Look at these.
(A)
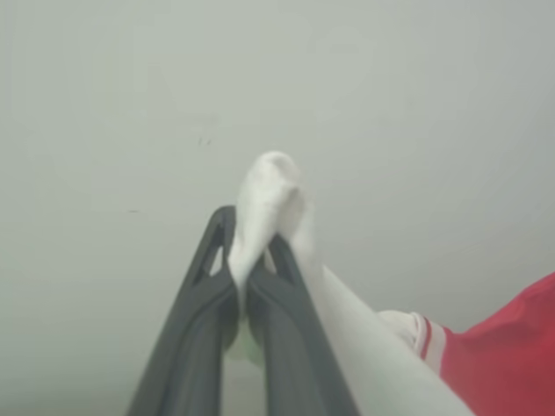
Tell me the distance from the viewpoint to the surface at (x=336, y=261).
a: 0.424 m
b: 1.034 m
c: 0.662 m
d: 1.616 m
c: 0.662 m

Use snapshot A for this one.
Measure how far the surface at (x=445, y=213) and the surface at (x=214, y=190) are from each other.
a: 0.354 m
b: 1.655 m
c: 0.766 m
a: 0.354 m

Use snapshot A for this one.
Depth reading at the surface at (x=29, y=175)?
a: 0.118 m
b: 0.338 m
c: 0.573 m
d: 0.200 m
c: 0.573 m

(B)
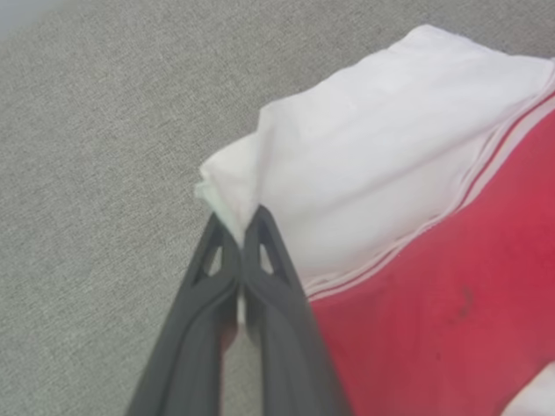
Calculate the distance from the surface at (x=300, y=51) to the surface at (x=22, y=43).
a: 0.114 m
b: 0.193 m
b: 0.193 m

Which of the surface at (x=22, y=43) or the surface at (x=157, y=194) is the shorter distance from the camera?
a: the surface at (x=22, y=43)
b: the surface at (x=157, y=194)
b: the surface at (x=157, y=194)

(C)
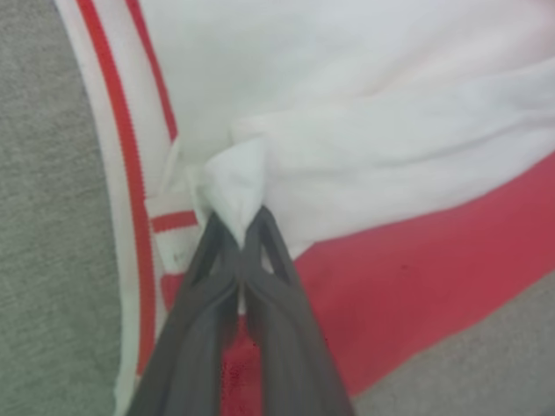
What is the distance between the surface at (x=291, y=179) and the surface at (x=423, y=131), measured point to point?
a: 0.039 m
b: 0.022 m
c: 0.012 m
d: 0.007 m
a: 0.039 m

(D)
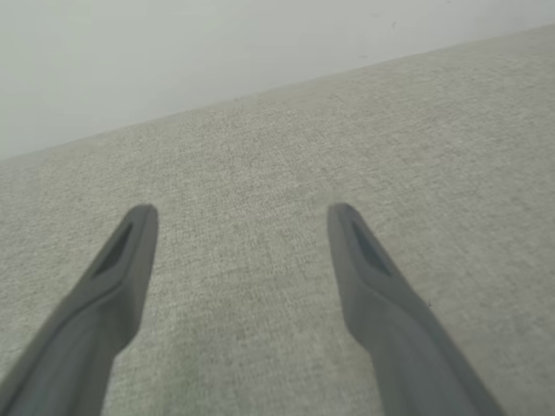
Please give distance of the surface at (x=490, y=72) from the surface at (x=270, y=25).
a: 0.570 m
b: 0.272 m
b: 0.272 m

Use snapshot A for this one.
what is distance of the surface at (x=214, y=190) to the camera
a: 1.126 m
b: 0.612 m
b: 0.612 m

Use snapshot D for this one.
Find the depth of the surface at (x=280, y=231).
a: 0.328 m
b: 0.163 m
b: 0.163 m

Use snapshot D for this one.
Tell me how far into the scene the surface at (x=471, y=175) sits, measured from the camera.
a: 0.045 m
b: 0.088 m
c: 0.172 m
c: 0.172 m

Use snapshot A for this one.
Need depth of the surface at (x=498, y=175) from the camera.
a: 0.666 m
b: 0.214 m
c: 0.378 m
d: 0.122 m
a: 0.666 m

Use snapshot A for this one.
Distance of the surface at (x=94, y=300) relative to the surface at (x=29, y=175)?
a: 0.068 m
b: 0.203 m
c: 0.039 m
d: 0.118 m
b: 0.203 m

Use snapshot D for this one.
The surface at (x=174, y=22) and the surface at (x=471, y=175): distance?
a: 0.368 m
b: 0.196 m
a: 0.368 m

